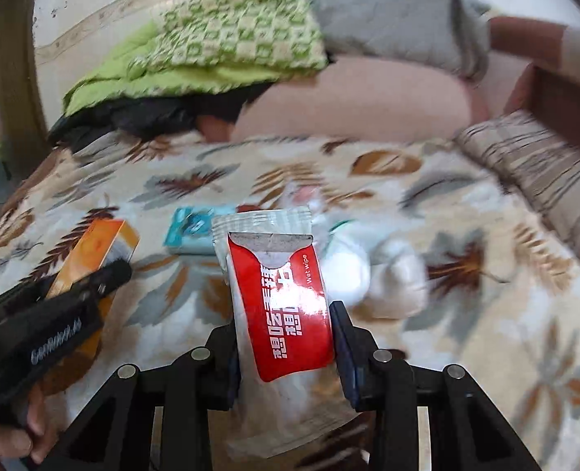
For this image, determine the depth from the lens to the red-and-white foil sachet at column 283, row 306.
9.6 cm
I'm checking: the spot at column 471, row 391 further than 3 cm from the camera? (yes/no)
yes
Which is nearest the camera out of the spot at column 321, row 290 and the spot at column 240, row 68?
the spot at column 321, row 290
